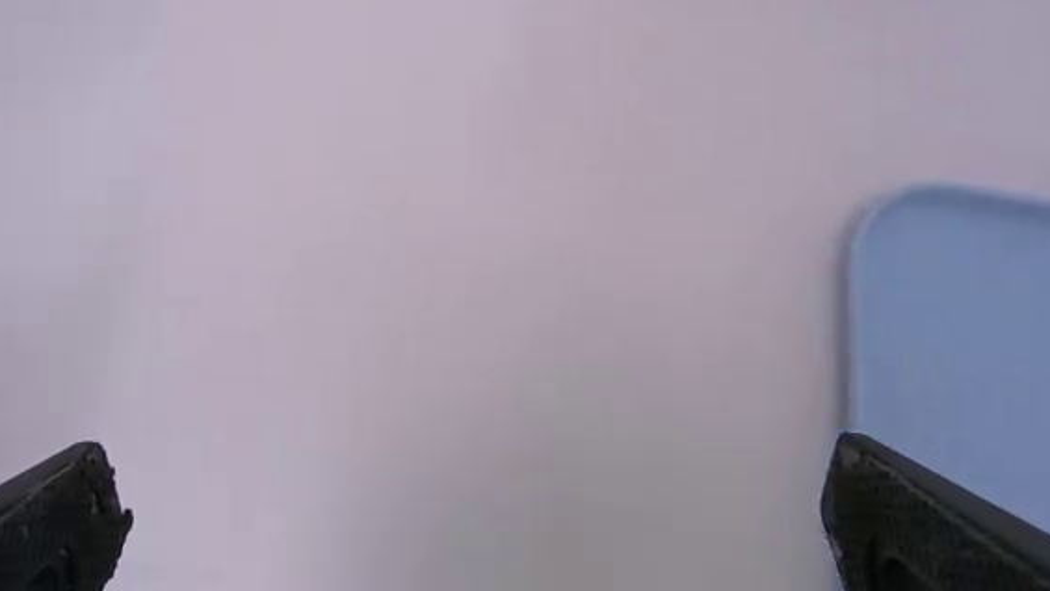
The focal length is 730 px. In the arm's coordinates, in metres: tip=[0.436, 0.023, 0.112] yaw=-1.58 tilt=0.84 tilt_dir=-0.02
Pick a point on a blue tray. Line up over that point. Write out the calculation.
Blue tray: pixel (967, 337)
Where the gripper would land: (469, 499)
Error right in the image ≈ 0.171 m
Error up in the image ≈ 0.051 m
Image right, in the arm's axes = (cos(yaw), sin(yaw)) = (cos(-1.58), sin(-1.58)) = (-0.009, -1.000)
Image up, in the arm's axes = (-sin(yaw), cos(yaw)) = (1.000, -0.009)
Move = error right × image right + error up × image up = 0.171 × (-0.009, -1.000) + 0.051 × (1.000, -0.009) = (0.049, -0.171) m
Target = tip + move = (0.436, 0.023) + (0.049, -0.171) = (0.485, -0.148) m
Length of the move = √(0.049² + (-0.171)²) = 0.178 m
Lined up to begin with (within 0.02 m)? 0.178 ≥ 0.02, so no
